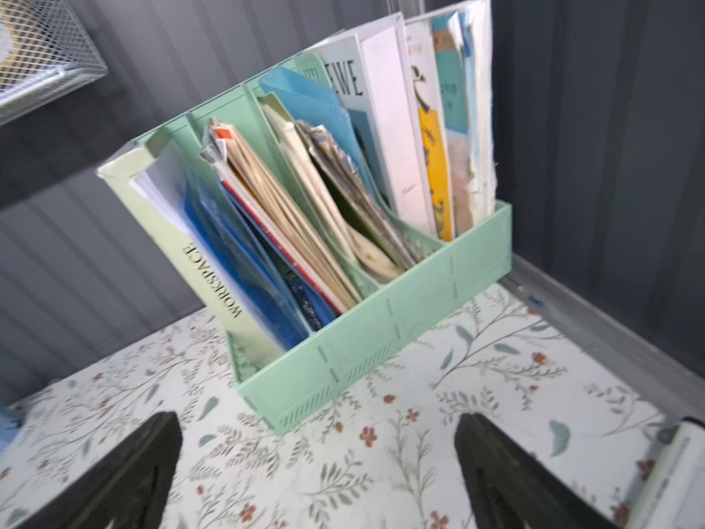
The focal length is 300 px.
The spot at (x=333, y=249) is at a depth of 34.2 centimetres.
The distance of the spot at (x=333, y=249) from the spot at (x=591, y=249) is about 25.2 centimetres.
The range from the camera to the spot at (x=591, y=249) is 31.0 centimetres.
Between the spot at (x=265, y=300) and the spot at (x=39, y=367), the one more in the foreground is the spot at (x=265, y=300).
